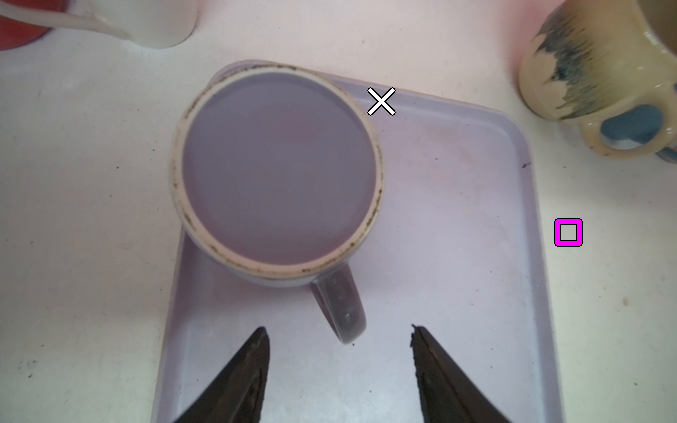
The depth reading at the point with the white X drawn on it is 7.8 inches.
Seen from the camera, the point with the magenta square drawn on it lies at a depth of 8.8 inches.
